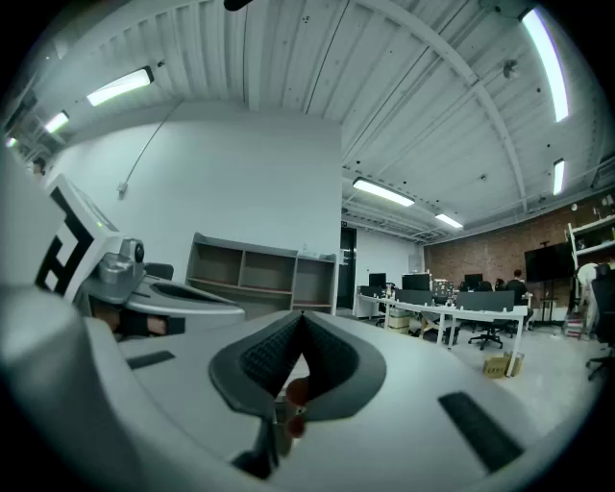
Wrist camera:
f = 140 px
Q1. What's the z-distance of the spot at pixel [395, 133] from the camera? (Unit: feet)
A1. 4.4 feet

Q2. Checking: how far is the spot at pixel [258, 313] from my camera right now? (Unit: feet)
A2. 2.8 feet

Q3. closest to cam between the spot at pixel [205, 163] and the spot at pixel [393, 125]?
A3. the spot at pixel [205, 163]

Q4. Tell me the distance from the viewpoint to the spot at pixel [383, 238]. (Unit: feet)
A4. 13.8 feet

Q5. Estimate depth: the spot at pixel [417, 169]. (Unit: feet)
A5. 6.0 feet

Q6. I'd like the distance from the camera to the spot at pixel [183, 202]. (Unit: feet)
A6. 2.7 feet

